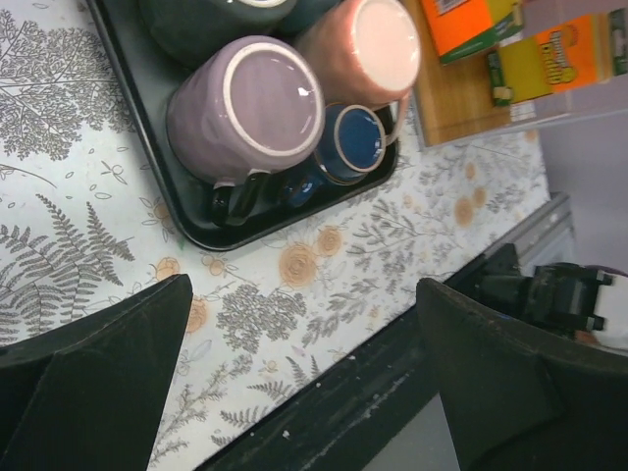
Which object, point (75, 382) or point (323, 120), has more distance to the camera? Answer: Point (323, 120).
Which object, point (495, 296) or the purple mug at (261, 104), has more distance to the camera? Answer: Point (495, 296).
Which object, point (289, 193) or point (421, 409), has more distance to the camera? Answer: Point (421, 409).
Which object, point (269, 338) or point (375, 257), has more distance to the camera? Answer: Point (375, 257).
how far apart point (495, 296) and the purple mug at (261, 104)
[cm] Answer: Roughly 38.8 centimetres.
dist point (75, 382) to point (323, 120)? [cm] Answer: Roughly 22.0 centimetres.
